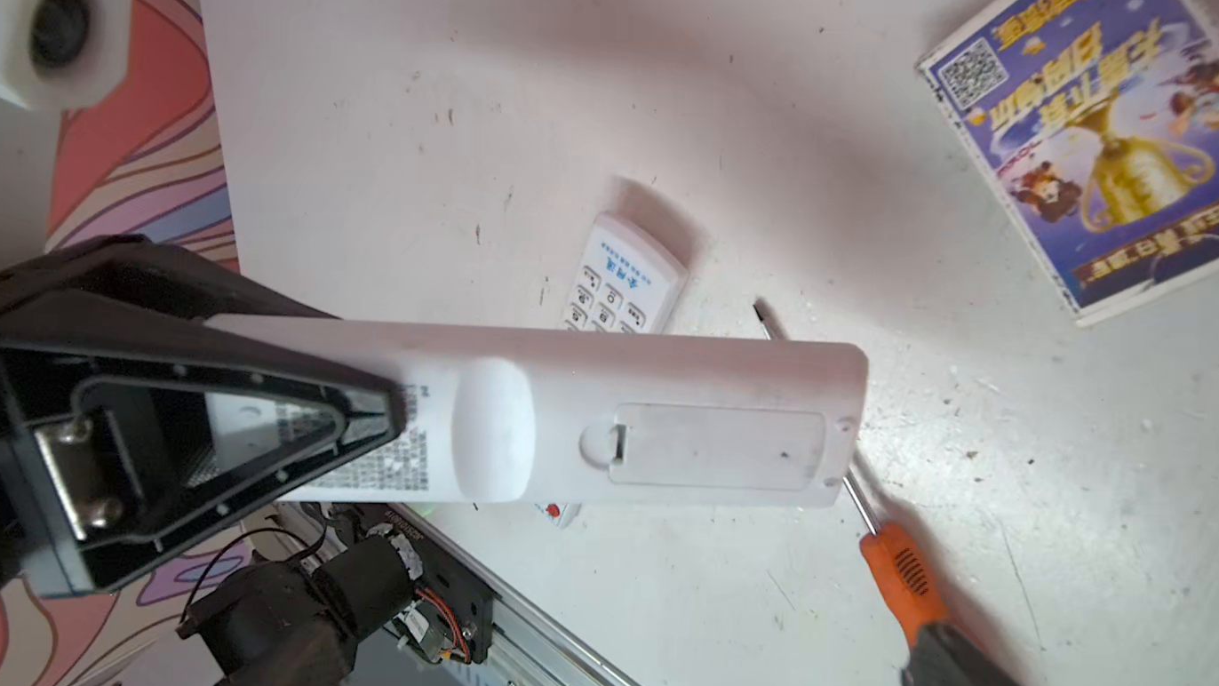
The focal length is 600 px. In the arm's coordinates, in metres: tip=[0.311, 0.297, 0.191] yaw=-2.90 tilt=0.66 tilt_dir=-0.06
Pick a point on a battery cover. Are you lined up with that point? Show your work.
Battery cover: pixel (713, 443)
Going straight down, the gripper lands at: (810, 438)
Error right in the picture ~ -0.021 m
Error up in the picture ~ -0.001 m
Picture right, in the arm's axes = (cos(yaw), sin(yaw)) = (cos(-2.90), sin(-2.90)) = (-0.971, -0.239)
Picture up, in the arm's axes = (-sin(yaw), cos(yaw)) = (0.239, -0.971)
Move = error right * picture right + error up * picture up = -0.021 * (-0.971, -0.239) + (-0.001) * (0.239, -0.971) = (0.020, 0.006) m
Target = tip + move = (0.311, 0.297) + (0.020, 0.006) = (0.331, 0.303) m
Length of the move = sqrt(0.020**2 + 0.006**2) = 0.021 m
Lined up (within 0.02 m)? 0.021 >= 0.02, so no
